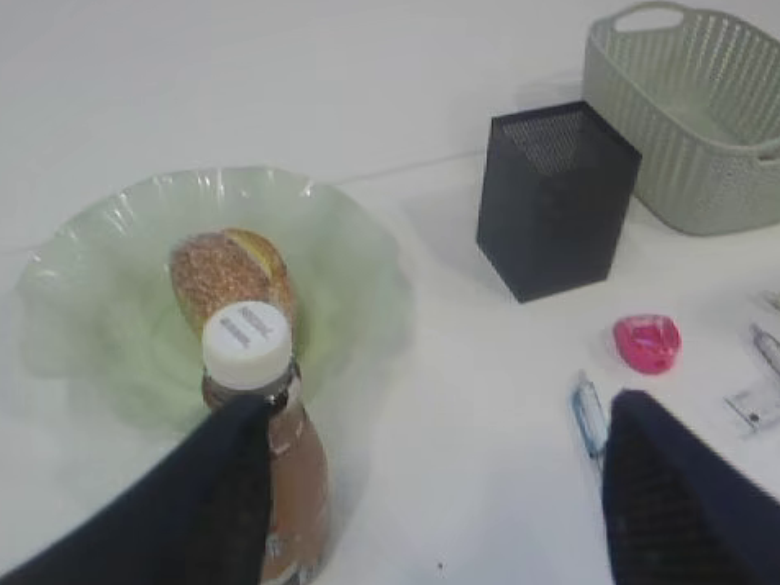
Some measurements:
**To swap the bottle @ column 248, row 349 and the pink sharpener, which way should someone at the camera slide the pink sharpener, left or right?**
left

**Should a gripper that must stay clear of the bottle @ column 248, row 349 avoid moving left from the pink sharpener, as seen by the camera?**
yes

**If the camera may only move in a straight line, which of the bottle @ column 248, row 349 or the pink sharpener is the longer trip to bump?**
the pink sharpener

